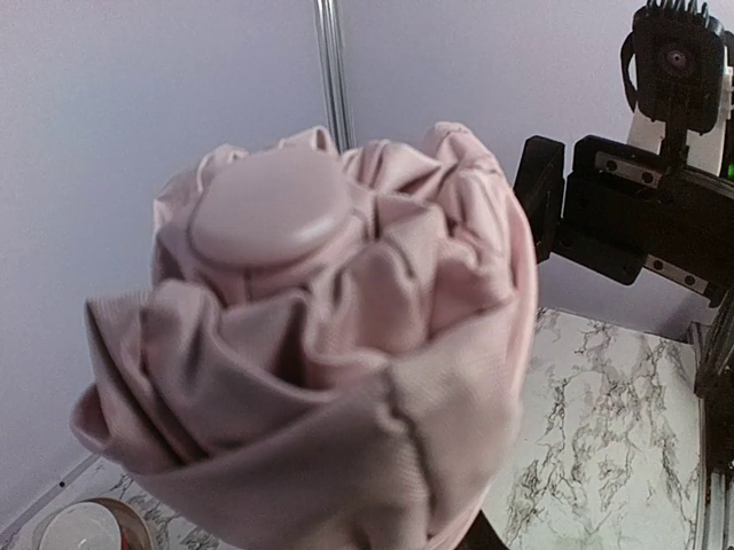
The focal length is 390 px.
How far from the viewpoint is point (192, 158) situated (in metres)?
0.518

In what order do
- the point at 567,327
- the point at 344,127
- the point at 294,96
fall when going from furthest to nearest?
the point at 344,127
the point at 294,96
the point at 567,327

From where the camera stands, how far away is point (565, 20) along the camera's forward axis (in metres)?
0.438

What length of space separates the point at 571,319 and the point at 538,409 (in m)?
0.208

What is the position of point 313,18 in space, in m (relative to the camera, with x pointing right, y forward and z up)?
(-0.119, 0.632, 0.518)

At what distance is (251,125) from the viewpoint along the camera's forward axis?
1.949 feet

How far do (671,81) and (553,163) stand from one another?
6.9cm

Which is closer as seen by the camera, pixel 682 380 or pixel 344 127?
pixel 682 380

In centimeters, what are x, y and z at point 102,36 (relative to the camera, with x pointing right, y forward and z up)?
(-35.1, 34.4, 31.9)

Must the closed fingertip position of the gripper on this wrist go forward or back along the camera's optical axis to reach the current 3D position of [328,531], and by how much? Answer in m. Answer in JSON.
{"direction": "back", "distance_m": 0.038}

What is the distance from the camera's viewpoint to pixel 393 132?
712 millimetres

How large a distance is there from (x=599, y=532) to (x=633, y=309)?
44.1cm

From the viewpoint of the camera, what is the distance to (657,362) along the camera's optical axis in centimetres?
47.1

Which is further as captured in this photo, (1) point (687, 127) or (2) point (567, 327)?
(2) point (567, 327)

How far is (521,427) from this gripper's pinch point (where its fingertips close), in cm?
40.0

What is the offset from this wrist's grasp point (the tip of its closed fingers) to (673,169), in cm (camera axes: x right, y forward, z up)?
(13.3, 4.0, 10.4)

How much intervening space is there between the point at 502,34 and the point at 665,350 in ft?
1.847

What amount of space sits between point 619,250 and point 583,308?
0.565 metres

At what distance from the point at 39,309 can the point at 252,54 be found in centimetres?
51.0

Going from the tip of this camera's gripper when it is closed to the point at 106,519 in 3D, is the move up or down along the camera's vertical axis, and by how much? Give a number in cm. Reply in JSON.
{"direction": "down", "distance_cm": 19.8}

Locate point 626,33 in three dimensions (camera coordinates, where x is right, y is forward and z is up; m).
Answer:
(0.365, 0.396, 0.360)

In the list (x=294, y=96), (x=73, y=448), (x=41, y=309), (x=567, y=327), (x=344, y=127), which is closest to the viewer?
(x=41, y=309)

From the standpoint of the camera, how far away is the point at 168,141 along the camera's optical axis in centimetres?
47.7

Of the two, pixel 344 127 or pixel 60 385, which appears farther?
pixel 344 127

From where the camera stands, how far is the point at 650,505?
30.0cm

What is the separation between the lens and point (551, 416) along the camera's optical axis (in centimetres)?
43.5

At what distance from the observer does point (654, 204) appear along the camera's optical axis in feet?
0.481
